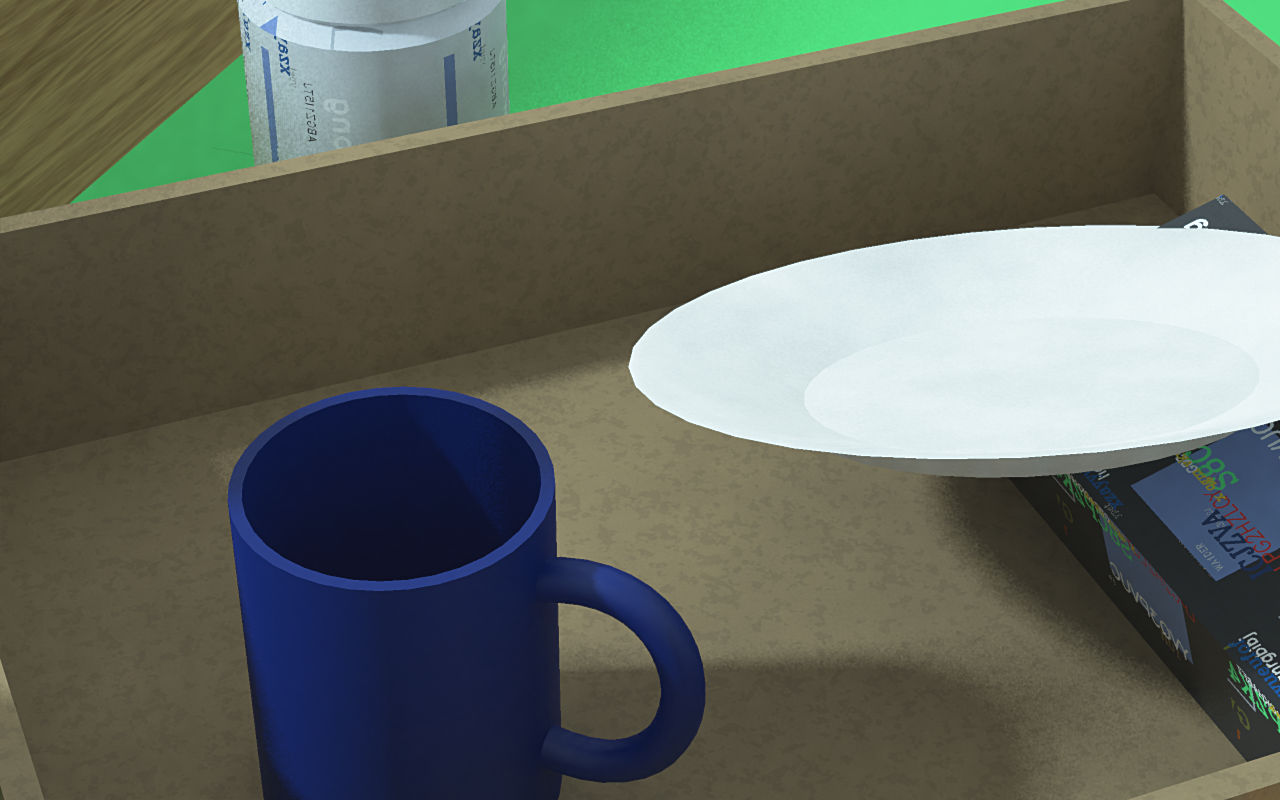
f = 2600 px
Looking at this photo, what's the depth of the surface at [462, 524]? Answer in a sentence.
The surface at [462, 524] is at a depth of 60.6 centimeters.
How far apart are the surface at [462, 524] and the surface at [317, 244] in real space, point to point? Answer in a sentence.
The vector from the surface at [462, 524] to the surface at [317, 244] has a length of 13.4 centimeters.
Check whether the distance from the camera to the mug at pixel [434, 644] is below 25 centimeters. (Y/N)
N
